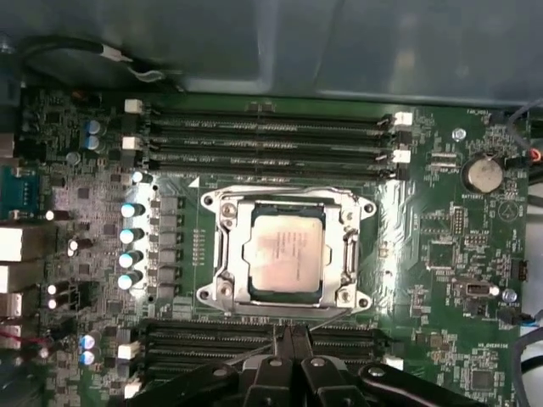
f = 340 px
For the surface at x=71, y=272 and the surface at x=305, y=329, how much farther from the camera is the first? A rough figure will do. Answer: About 5 cm
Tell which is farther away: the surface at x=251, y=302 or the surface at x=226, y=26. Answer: The surface at x=251, y=302
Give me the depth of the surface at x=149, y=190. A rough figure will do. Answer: About 20 cm
